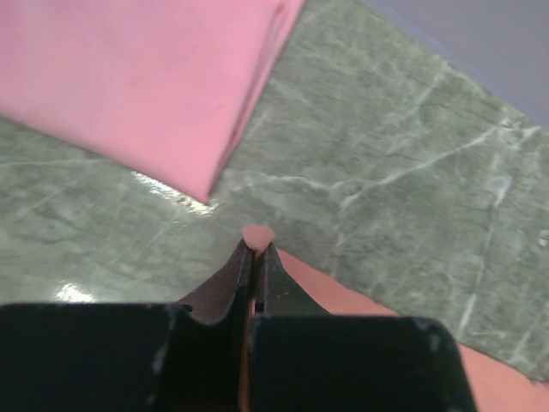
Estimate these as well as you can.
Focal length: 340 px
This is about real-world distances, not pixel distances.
The distance of the spot at pixel (452, 31) from the spot at pixel (252, 153) is about 7.5 in.
Of the spot at pixel (119, 63) and the spot at pixel (358, 283), the camera is farther from the spot at pixel (358, 283).
The range from the camera to the spot at pixel (63, 285) is 9.4 in.
From the spot at pixel (119, 63) to the spot at pixel (358, 283) it is 9.4 in.
The distance from the camera to the spot at pixel (289, 25) is 10.3 in.
